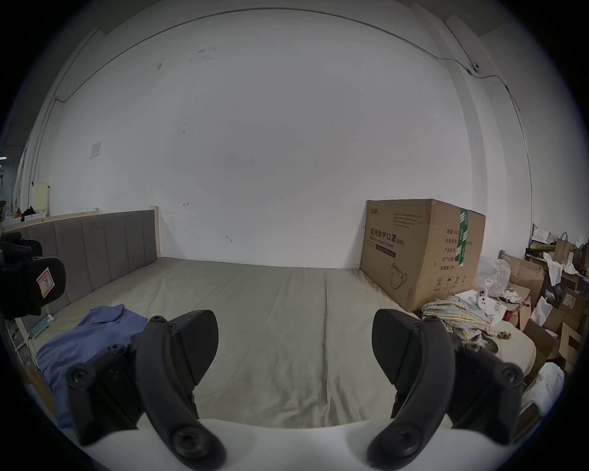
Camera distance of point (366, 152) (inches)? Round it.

About 42 inches from the camera.

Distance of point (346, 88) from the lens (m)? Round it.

I'd estimate 0.97 metres.

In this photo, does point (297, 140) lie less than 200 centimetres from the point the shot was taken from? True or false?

True

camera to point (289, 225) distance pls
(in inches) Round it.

44 inches, roughly.

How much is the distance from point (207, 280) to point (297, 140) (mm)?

approx 994 millimetres

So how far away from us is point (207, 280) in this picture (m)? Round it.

I'd estimate 0.81 metres.

